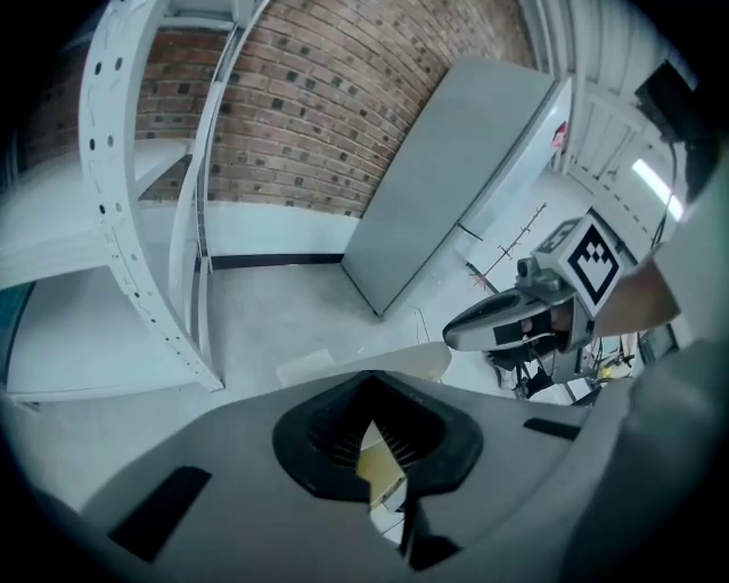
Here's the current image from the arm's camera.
Depth estimate for the surface at (259, 358), please. Tell me briefly.
That's 59.6 cm.
Is it the surface at (365, 261) or the surface at (288, 231) that's farther from the camera? Tell me briefly.
Looks like the surface at (365, 261).
Of the two, the surface at (308, 244) and the surface at (228, 157), which is closest to the camera? Tell me briefly.
The surface at (228, 157).
Need depth of the surface at (304, 295) from the camera. Tell me briefly.
Its depth is about 91.6 cm.
In this photo, does the surface at (311, 166) lie less than 100 cm from the point the shot was taken from? Yes or no?
Yes.
dist the surface at (365, 261) to the surface at (288, 231)? Tell me briefly.
My estimate is 48.0 cm.
